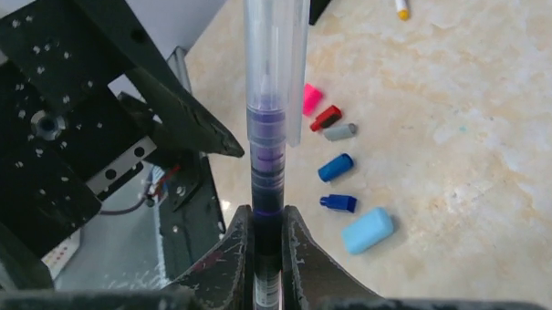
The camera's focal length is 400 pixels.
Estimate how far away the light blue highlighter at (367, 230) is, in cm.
31.5
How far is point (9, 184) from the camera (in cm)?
18.7
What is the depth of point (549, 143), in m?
0.246
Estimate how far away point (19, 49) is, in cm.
18.6
